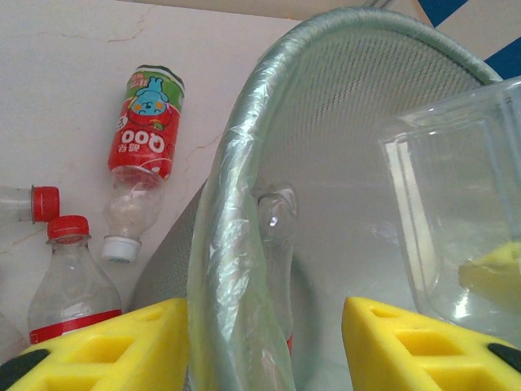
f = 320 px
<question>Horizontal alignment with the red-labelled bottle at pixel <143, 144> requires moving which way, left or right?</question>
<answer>Left</answer>
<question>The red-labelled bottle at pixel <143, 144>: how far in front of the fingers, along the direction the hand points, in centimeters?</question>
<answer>Approx. 22.1 centimeters</answer>
